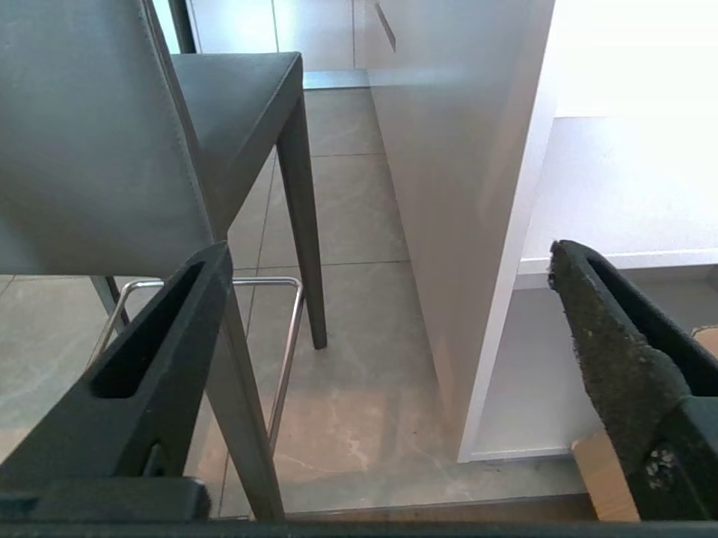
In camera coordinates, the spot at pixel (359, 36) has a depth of 77.6 inches.
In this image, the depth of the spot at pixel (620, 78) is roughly 26.3 inches.
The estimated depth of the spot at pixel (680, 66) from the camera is 26.0 inches.
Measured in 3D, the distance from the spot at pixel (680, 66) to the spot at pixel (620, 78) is 3.2 inches.
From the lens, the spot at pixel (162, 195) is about 11.4 inches away.
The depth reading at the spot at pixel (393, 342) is 38.3 inches.
